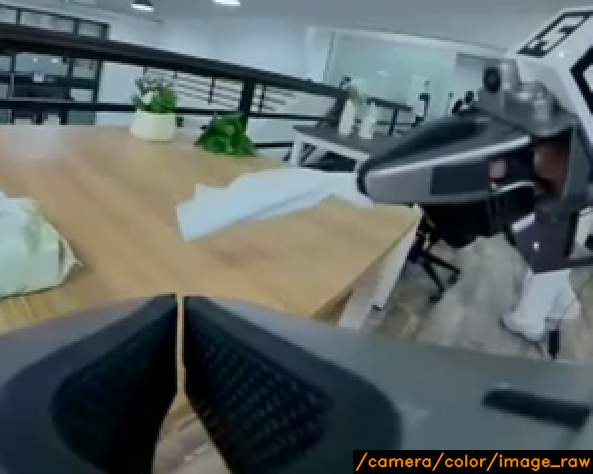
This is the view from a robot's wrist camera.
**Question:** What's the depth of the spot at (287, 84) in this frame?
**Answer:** The camera is 177.4cm from the spot at (287, 84).

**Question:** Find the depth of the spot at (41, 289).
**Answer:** I'd say 25.1cm.

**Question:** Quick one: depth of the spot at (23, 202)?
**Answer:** Somewhere near 25.9cm.

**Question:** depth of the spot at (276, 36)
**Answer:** About 576.1cm from the camera.

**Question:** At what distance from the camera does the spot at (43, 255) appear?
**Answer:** Depth: 23.4cm.

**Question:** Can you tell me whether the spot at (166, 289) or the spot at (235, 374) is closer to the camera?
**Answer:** Pretty sure it's the spot at (235, 374).

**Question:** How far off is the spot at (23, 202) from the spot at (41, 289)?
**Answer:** That's roughly 9.1cm.

